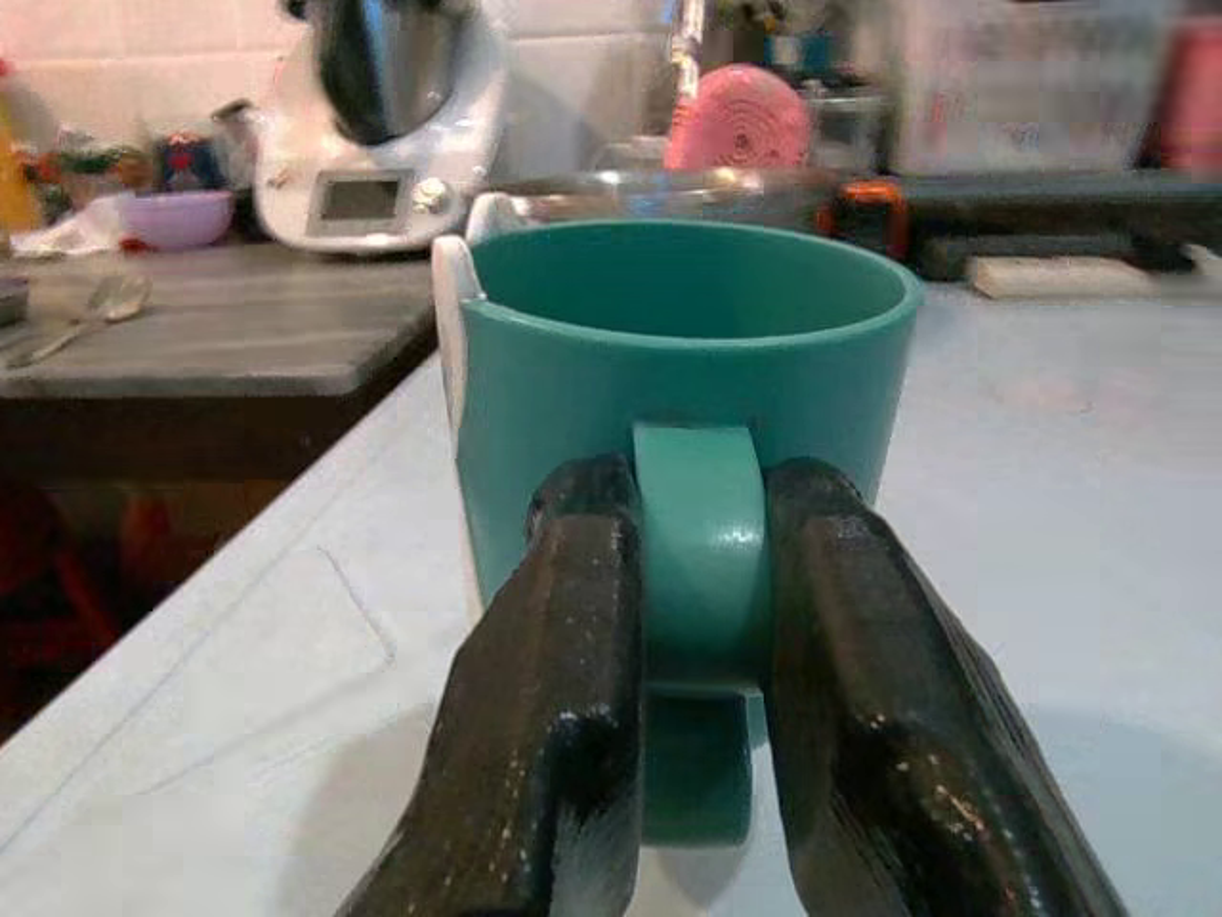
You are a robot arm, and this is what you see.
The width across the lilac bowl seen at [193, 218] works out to 7.1 cm.
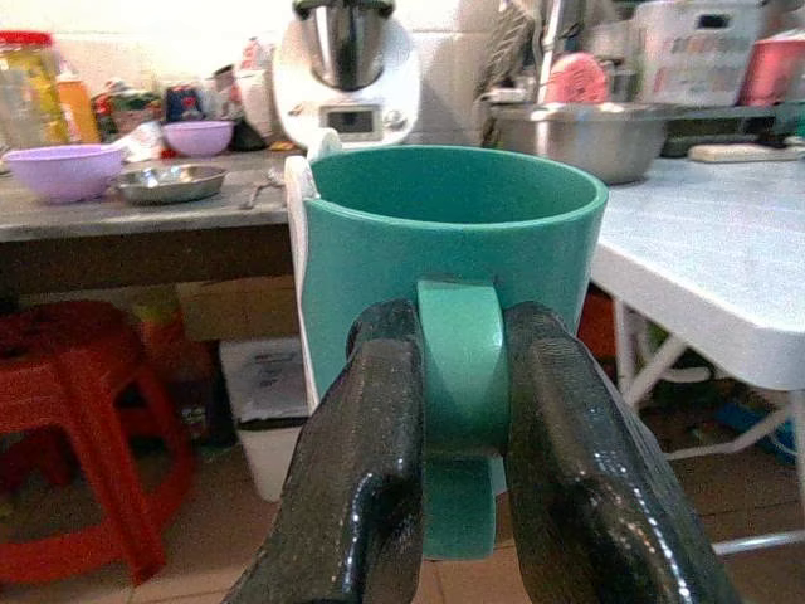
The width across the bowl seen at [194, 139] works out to 6.9 cm.
